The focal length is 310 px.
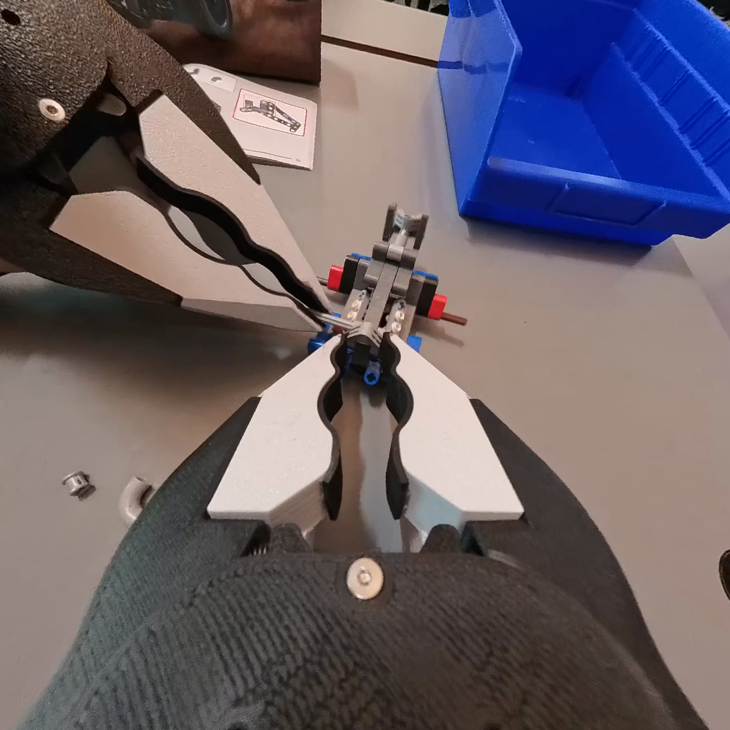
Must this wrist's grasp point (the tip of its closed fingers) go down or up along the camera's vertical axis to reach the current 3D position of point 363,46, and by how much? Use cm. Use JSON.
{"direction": "up", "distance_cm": 36.8}

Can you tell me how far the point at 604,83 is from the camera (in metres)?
0.352

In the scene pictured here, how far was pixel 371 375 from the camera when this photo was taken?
16.4 cm

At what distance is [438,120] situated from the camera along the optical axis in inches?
12.59

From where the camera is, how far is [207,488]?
0.067m

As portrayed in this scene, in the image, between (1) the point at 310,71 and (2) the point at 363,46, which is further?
(2) the point at 363,46

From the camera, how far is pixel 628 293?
9.63 inches

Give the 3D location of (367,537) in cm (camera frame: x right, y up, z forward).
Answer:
(0.1, -8.1, 14.3)

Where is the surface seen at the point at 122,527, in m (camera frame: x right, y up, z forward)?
(-0.103, -0.069, 0.130)

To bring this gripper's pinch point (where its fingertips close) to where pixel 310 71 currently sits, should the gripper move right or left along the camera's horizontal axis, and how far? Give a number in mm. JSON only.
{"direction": "left", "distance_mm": 53}

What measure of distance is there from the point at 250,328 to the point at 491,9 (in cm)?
26.3

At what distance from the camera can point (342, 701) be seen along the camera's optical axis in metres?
0.038

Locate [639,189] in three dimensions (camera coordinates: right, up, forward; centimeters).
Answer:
(19.4, 12.4, 21.7)

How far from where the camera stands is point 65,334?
16.3 centimetres

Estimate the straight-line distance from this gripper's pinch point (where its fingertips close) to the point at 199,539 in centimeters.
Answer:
11.0

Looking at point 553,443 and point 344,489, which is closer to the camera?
point 344,489

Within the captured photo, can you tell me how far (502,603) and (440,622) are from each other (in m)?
0.010

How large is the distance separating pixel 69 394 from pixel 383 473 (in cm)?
16.0

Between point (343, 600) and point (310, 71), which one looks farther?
point (310, 71)

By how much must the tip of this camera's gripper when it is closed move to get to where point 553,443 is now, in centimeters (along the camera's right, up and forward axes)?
(10.9, -6.0, 2.5)

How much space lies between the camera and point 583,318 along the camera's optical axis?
226 mm

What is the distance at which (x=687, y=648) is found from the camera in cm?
14.2

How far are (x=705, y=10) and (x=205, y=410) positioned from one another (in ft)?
1.679

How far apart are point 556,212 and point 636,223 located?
2.59 inches

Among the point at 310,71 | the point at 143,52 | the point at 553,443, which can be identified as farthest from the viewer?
the point at 310,71

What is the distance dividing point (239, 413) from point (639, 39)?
0.528 metres

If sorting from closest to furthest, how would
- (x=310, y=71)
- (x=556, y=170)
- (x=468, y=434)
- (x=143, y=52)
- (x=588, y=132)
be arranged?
(x=468, y=434), (x=143, y=52), (x=556, y=170), (x=310, y=71), (x=588, y=132)
